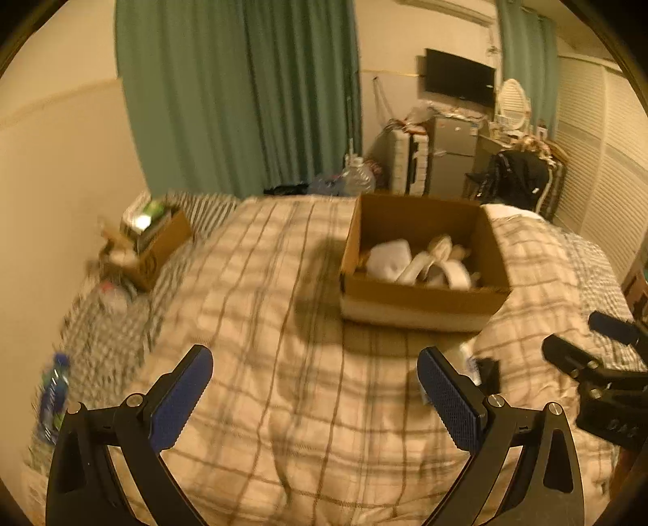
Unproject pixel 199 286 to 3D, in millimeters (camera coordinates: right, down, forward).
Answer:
(-175, 15, 353)

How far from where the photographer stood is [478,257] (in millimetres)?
343

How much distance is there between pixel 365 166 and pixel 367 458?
177.7cm

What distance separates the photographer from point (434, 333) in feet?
1.06

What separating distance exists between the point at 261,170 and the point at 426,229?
2065 mm

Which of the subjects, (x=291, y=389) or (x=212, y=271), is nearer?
(x=291, y=389)

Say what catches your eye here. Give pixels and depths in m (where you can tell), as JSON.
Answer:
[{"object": "smaller cardboard box", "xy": [157, 243], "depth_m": 0.456}, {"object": "plastic bottle", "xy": [52, 398]}, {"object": "open cardboard box", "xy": [421, 297], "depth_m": 0.267}]

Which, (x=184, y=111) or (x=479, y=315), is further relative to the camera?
(x=184, y=111)

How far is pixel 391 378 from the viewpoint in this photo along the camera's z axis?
0.956ft

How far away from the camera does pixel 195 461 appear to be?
0.18 metres

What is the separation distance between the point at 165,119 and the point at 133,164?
0.33 meters

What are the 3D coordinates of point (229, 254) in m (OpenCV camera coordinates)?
(-0.150, -0.039, 0.418)

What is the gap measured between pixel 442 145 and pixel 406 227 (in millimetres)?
1709

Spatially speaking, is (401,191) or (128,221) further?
(401,191)

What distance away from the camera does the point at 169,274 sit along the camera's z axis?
1.410ft

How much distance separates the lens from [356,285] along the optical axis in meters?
0.28

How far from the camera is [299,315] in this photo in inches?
13.72

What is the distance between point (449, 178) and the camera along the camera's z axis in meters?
1.73
